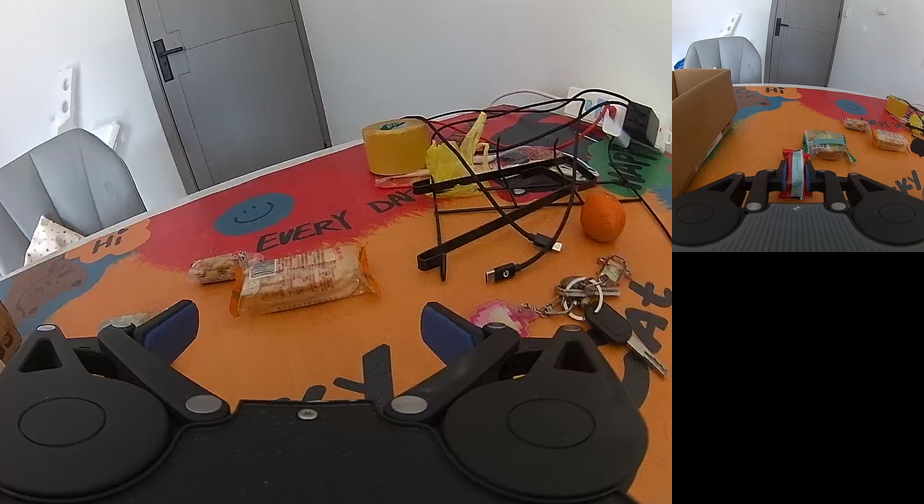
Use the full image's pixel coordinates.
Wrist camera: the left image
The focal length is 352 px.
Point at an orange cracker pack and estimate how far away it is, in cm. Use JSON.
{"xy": [302, 280], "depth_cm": 23.2}
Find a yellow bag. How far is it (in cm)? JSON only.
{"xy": [453, 163], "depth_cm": 32.0}
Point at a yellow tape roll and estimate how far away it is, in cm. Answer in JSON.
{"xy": [394, 144], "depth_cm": 37.1}
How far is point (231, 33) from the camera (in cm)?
158.3
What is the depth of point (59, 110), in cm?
140.0
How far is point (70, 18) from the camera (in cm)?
126.5
